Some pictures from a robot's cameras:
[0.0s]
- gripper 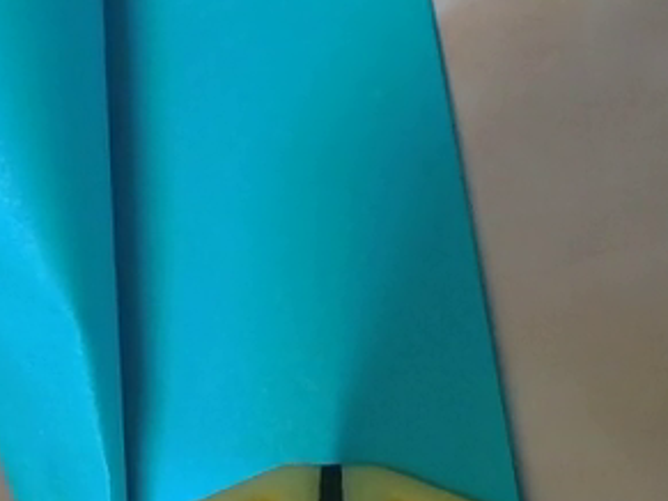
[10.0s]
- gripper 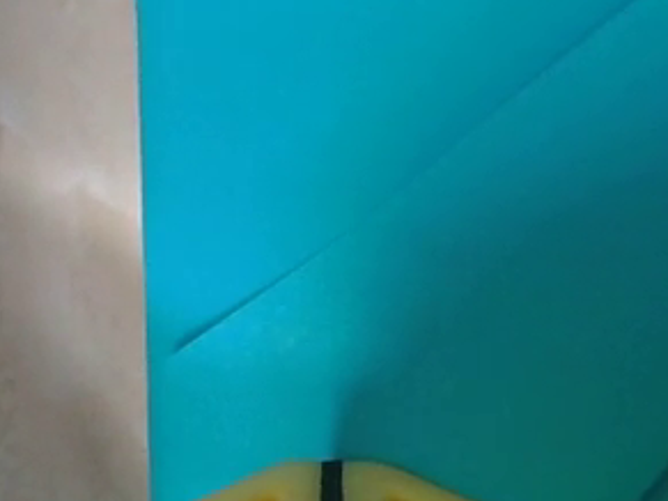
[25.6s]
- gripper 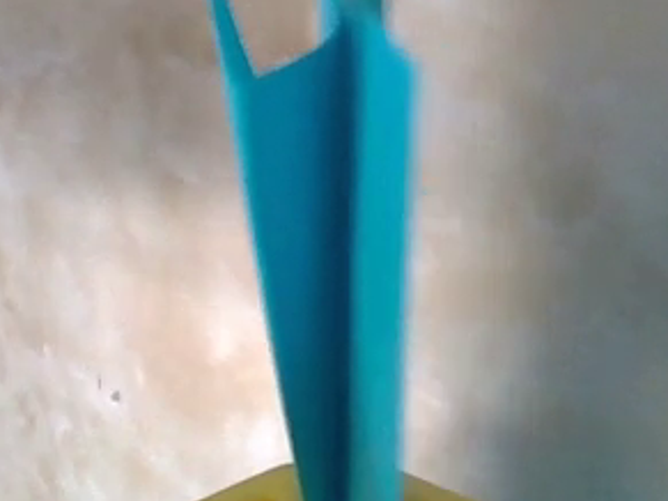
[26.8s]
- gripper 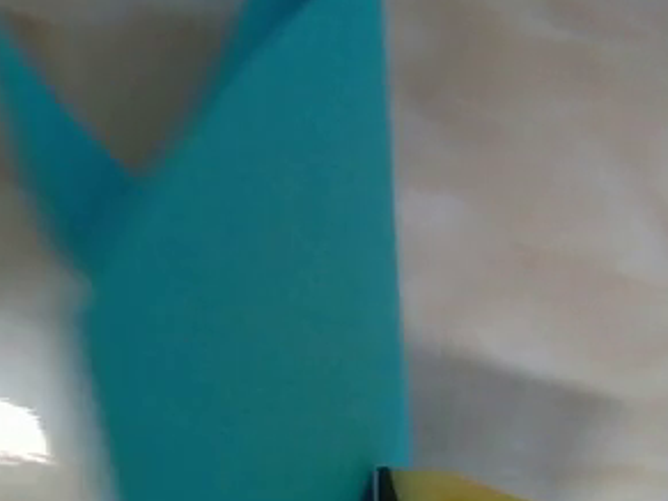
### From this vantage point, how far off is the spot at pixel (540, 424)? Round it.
About 0.16 metres from the camera.

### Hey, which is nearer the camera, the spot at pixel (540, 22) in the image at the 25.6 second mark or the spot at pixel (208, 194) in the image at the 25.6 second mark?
The spot at pixel (540, 22) in the image at the 25.6 second mark is the nearer one.

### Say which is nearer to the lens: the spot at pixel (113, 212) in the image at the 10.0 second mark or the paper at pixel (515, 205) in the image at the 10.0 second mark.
It's the paper at pixel (515, 205) in the image at the 10.0 second mark.

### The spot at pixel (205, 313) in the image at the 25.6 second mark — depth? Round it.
I'd say 0.22 metres.

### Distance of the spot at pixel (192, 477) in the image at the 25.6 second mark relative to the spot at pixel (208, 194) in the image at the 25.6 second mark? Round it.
Just about 0.08 metres.

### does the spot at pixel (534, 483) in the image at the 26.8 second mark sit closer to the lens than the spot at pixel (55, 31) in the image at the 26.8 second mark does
no

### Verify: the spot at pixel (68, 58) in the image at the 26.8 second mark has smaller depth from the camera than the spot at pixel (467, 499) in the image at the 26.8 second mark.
no

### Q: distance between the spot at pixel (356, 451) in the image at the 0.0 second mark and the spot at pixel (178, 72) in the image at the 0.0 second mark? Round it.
Around 0.04 metres.

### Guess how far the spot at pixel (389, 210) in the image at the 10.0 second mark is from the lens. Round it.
Estimated at 0.08 metres.

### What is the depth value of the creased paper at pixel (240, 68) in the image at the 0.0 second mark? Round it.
The creased paper at pixel (240, 68) in the image at the 0.0 second mark sits about 0.08 metres away.

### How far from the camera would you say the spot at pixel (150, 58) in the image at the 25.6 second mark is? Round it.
Close to 0.23 metres.

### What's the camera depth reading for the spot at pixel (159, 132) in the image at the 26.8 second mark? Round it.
Its depth is about 0.11 metres.

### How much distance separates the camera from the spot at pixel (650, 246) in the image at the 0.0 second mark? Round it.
Depth: 0.06 metres.

